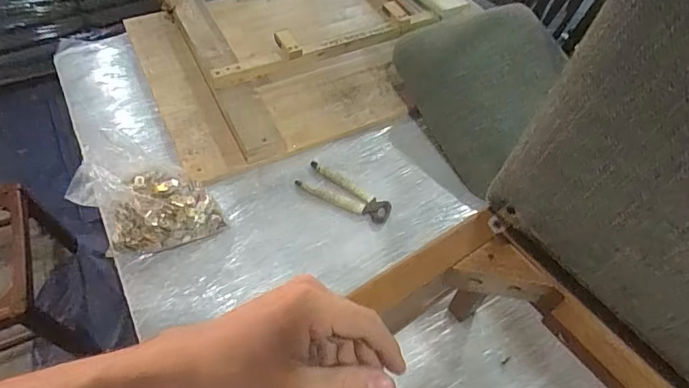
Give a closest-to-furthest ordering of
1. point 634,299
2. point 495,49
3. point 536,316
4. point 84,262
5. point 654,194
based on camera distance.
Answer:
point 654,194
point 634,299
point 536,316
point 495,49
point 84,262

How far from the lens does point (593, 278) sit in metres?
0.343

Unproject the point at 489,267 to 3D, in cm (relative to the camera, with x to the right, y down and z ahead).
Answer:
(12.3, 6.3, 38.2)

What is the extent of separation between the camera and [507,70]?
0.938m

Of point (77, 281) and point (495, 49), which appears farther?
point (77, 281)

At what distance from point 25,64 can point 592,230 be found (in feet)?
7.161

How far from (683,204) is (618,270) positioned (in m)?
0.071

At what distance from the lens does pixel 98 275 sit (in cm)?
163.1

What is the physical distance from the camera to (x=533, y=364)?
72.1 cm

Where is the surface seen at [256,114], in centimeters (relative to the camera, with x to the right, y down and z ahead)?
(-18.6, -16.9, 94.6)

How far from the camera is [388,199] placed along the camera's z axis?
92.1cm

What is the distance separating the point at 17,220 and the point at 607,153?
59.10 inches

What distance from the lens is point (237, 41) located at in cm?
115.3

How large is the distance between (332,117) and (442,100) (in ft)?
0.812

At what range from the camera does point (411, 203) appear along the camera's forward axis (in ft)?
2.992

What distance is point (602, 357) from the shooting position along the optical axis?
0.347 metres

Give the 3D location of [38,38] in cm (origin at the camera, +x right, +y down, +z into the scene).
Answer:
(-123.6, -62.7, 180.9)

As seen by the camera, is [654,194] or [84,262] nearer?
[654,194]

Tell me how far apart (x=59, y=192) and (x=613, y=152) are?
88.39 inches

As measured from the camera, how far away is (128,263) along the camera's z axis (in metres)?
0.805

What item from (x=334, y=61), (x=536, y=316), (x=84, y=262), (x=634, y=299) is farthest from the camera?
(x=84, y=262)

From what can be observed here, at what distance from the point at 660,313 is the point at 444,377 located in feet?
1.488

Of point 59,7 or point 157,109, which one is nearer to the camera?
point 157,109
